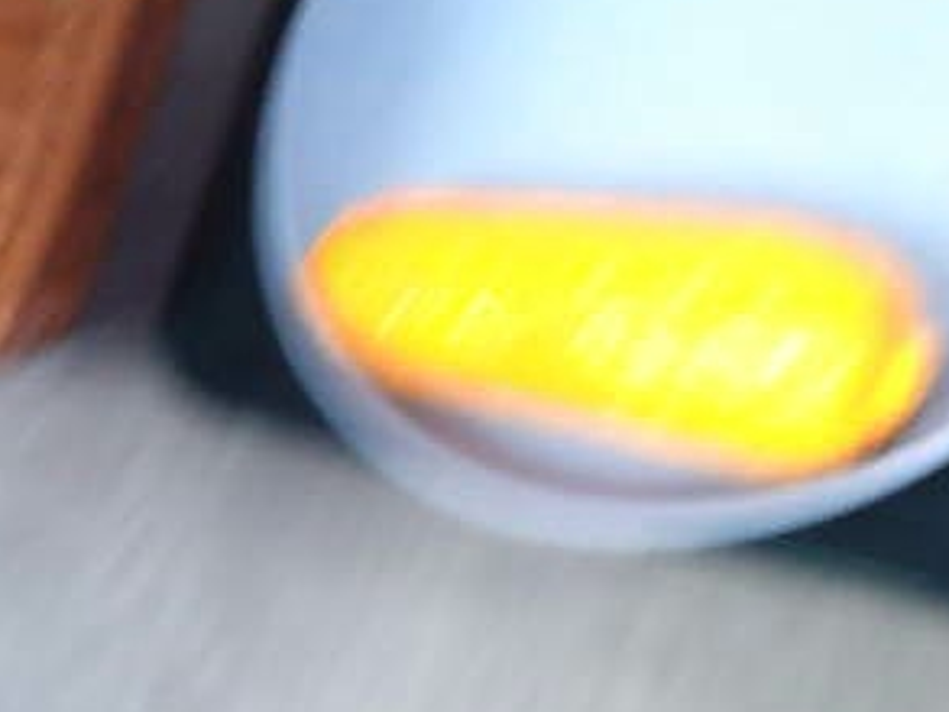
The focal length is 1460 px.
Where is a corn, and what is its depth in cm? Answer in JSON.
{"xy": [746, 344], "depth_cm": 27.0}
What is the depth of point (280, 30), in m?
0.40
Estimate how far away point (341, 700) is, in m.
0.34
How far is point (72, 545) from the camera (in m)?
0.39
